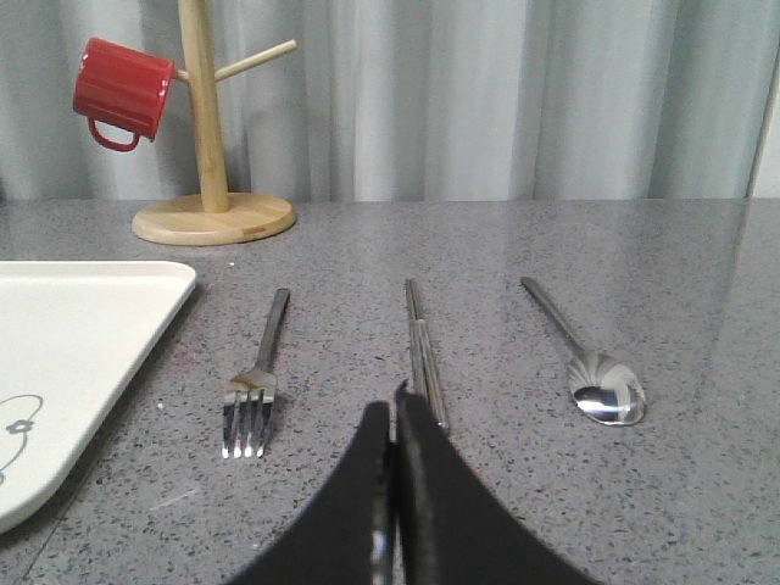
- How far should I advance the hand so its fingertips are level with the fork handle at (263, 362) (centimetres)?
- About 20.0 cm along the axis.
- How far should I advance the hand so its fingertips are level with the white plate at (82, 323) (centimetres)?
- About 24.7 cm along the axis.
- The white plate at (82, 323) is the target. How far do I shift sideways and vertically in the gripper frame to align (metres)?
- Move the gripper 0.196 m to the left and 0.089 m down.
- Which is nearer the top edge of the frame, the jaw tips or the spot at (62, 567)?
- The jaw tips are closer to the top edge than the spot at (62, 567).
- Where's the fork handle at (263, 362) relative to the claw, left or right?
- It's left for the fork handle at (263, 362).
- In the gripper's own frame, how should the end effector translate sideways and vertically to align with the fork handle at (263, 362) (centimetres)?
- To line the gripper up with the fork handle at (263, 362) in its own frame, it should move 7.3 cm to the left and 9.1 cm down.
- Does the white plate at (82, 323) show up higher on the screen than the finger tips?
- Yes.
